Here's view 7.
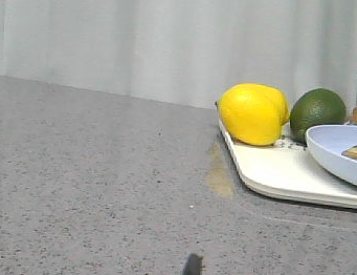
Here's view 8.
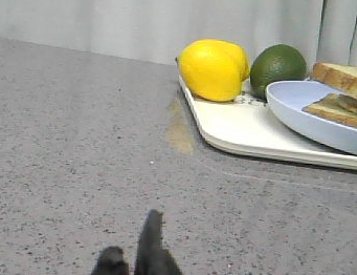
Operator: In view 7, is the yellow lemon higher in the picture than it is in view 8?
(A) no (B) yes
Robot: A
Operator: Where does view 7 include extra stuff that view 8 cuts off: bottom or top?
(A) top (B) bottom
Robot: A
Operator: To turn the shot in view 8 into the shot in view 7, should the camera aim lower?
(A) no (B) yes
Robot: A
